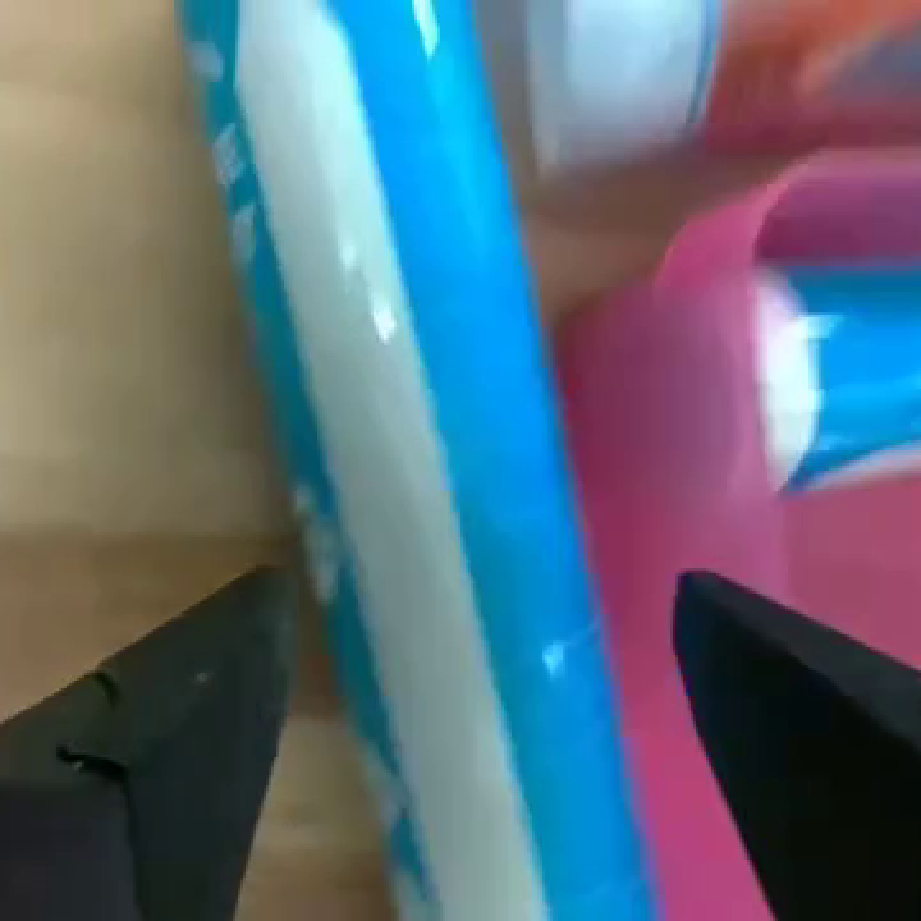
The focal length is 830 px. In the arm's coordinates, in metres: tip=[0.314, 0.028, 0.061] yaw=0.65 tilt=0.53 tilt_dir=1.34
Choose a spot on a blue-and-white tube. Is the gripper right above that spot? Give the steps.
Blue-and-white tube: pixel (420, 484)
Going straight down, the gripper lands at: (499, 611)
Gap right in the image ≈ -0.010 m
Gap up in the image ≈ 0.016 m
Image right, in the arm's axes = (cos(yaw), sin(yaw)) = (cos(0.65), sin(0.65)) = (0.796, 0.605)
Image up, in the arm's axes = (-sin(yaw), cos(yaw)) = (-0.605, 0.796)
Move = gap right × image right + gap up × image up = -0.010 × (0.796, 0.605) + 0.016 × (-0.605, 0.796) = (-0.018, 0.007) m
Goal = tip + move = (0.314, 0.028) + (-0.018, 0.007) = (0.296, 0.035) m
Length of the move = √((-0.018)² + 0.007²) = 0.019 m
Lined up (within 0.02 m)? 0.019 < 0.02, so yes
